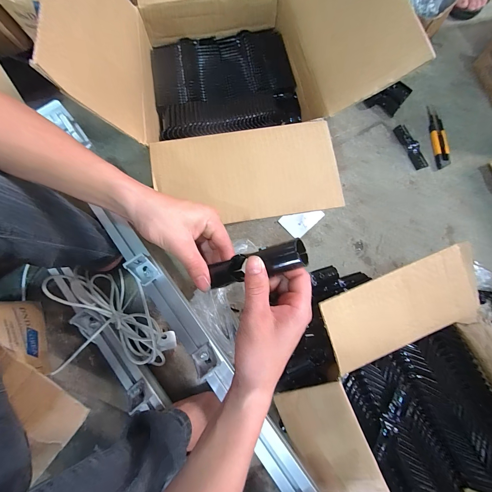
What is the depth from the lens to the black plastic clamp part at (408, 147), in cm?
64.7
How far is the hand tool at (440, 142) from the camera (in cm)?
65.2
